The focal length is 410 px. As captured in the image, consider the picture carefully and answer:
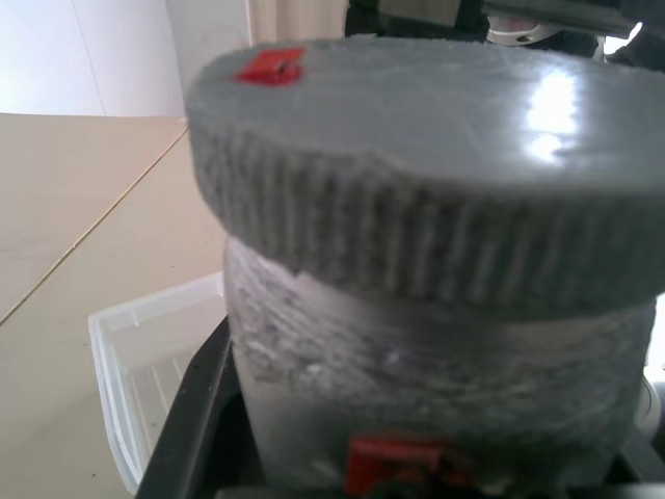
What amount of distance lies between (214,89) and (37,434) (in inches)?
10.32

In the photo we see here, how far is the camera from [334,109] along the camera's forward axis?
0.06 meters

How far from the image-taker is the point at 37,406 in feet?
0.81

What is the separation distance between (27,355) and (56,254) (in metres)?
0.13

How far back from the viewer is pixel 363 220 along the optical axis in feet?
0.16

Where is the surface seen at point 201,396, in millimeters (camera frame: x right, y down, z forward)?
(-21, 24, 66)

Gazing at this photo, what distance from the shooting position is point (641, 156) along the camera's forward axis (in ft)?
0.17

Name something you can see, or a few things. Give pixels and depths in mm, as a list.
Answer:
- jar [437, 386]: 55 mm

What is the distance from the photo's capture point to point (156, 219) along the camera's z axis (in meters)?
0.43

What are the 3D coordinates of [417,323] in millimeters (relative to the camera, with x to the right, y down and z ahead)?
(11, 9, 53)

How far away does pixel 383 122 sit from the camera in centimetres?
5.7

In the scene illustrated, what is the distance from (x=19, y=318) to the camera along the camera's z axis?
311 millimetres

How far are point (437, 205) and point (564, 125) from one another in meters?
0.03

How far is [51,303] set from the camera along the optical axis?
32.7 centimetres
